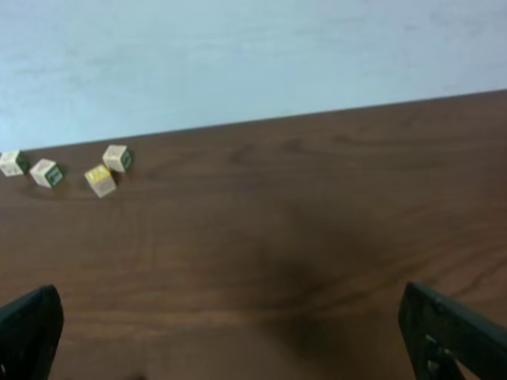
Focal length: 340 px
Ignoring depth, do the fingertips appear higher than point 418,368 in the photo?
Yes.
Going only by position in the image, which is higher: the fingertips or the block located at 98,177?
In the image, the block located at 98,177 appears higher than the fingertips.
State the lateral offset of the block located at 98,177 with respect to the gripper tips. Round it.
For the block located at 98,177: 18 centimetres to the left.
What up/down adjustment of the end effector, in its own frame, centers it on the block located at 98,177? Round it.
In the gripper's frame, the vertical correction needed to align with the block located at 98,177 is 12 centimetres down.
